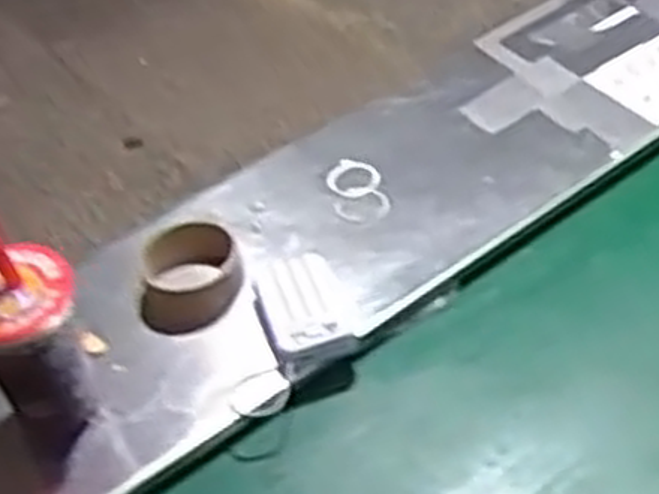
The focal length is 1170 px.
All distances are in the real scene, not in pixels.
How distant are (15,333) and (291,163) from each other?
358 millimetres

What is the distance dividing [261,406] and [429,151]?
0.33 metres

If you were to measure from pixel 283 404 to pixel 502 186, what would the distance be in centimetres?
29.3

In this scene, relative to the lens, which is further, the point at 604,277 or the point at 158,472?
the point at 604,277

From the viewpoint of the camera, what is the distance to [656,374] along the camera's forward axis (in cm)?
91.9

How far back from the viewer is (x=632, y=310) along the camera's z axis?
3.186ft

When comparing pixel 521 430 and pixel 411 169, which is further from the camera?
pixel 411 169

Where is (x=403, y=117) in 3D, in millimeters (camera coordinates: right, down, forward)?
(72, -127, 1140)

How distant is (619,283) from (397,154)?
248mm

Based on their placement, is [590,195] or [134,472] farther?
[590,195]

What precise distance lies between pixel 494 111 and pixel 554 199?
0.13 m

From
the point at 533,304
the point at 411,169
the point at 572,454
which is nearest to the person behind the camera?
the point at 572,454

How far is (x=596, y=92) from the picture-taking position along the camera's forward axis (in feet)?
3.73

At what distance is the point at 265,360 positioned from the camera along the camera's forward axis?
3.076 ft

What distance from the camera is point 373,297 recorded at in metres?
0.98

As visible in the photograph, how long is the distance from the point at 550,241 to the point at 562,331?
0.320 ft

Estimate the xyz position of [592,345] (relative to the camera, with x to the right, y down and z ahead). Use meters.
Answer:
(0.217, 0.081, 0.952)

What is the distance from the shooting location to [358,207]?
1.05 meters

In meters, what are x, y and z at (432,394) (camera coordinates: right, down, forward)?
(0.083, 0.119, 0.938)

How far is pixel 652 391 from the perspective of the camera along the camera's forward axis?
0.91 metres

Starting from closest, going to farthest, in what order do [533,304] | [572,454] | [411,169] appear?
1. [572,454]
2. [533,304]
3. [411,169]

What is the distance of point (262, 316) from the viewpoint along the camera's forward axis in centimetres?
96.2

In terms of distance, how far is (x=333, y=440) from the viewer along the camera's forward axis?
913mm
